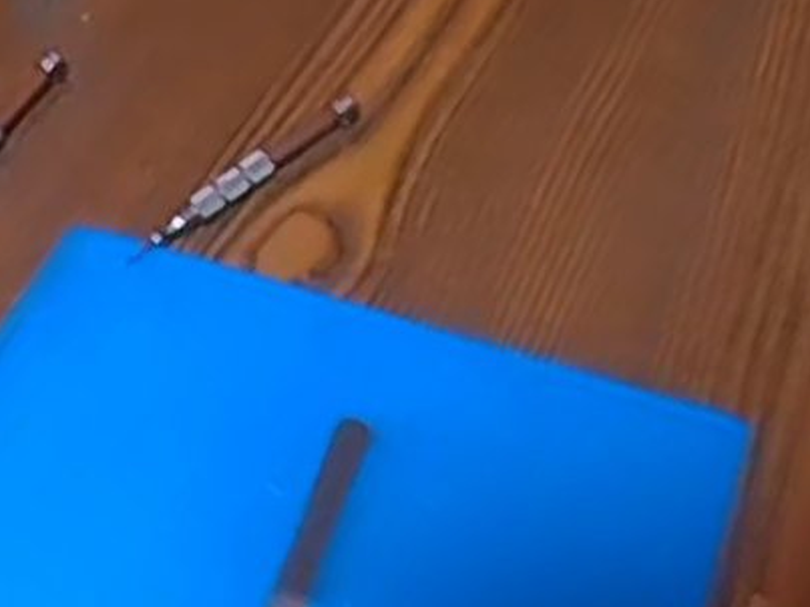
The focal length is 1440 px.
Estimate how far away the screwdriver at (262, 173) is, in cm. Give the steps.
Opposite edges: (141, 250), (358, 100)
Actual size parallel to the image plane ≈ 9.2 cm
Size in the image = √((358 - 141)² + (250 - 100)²) = 264 px
Depth = focal length × actual size / size in the image = 1440 × 9.2 / 264 = 50.2 cm
